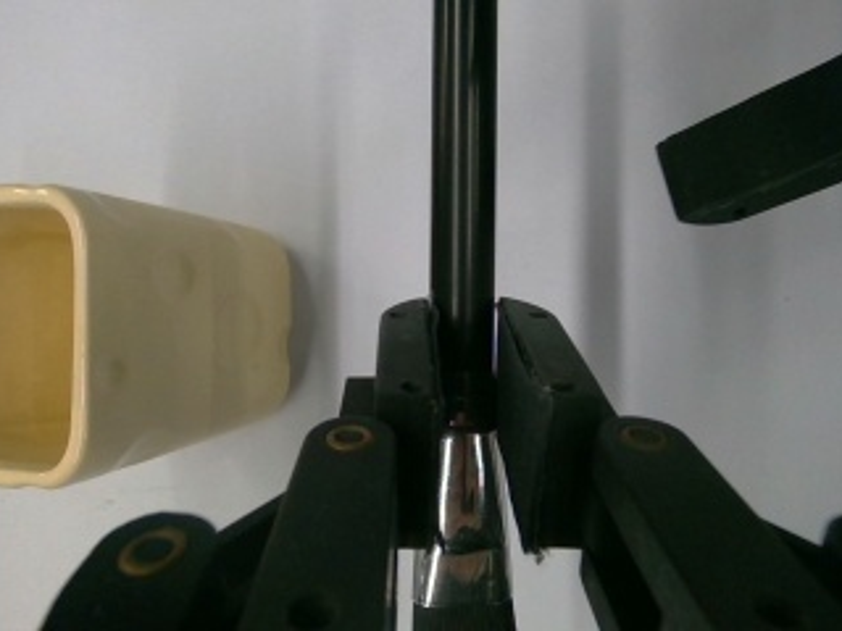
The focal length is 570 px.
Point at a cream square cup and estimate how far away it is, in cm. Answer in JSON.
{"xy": [85, 316], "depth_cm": 14.4}
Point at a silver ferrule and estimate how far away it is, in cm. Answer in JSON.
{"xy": [461, 577], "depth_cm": 8.4}
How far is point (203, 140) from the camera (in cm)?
26.1
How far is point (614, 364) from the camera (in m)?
0.205
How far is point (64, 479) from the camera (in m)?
0.148
